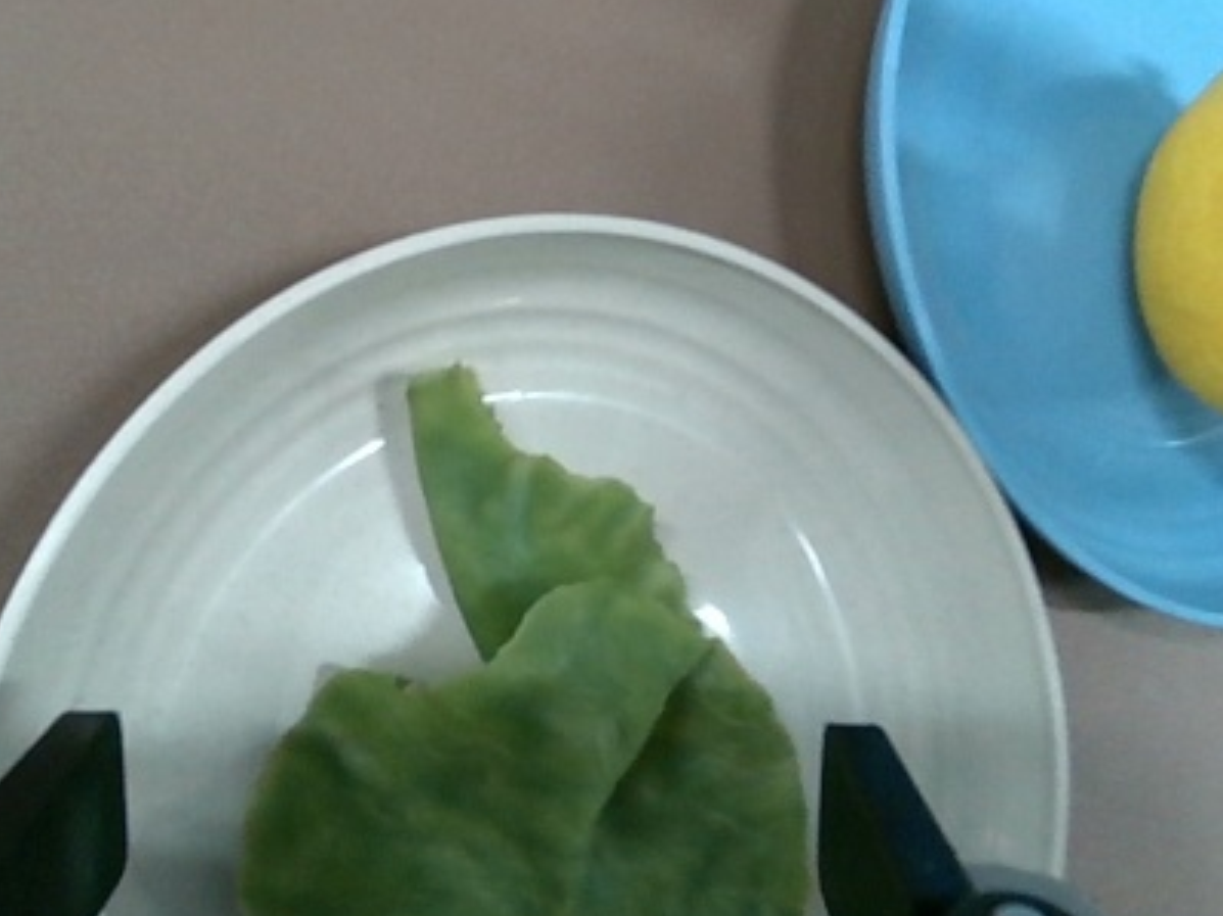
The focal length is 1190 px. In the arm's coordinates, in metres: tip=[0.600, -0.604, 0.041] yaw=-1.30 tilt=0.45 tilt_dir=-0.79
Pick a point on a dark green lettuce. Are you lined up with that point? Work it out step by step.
Dark green lettuce: pixel (534, 853)
Where the gripper would land: (417, 742)
Offset right in the image ≈ 0.020 m
Offset up in the image ≈ -0.019 m
Image right, in the arm's axes = (cos(yaw), sin(yaw)) = (cos(-1.30), sin(-1.30)) = (0.267, -0.964)
Image up, in the arm's axes = (-sin(yaw), cos(yaw)) = (0.964, 0.267)
Move = offset right × image right + offset up × image up = 0.020 × (0.267, -0.964) + (-0.019) × (0.964, 0.267) = (-0.013, -0.024) m
Goal = tip + move = (0.600, -0.604) + (-0.013, -0.024) = (0.587, -0.628) m
Distance to move = √((-0.013)² + (-0.024)²) = 0.027 m
Lined up (within 0.02 m)? 0.027 ≥ 0.02, so no
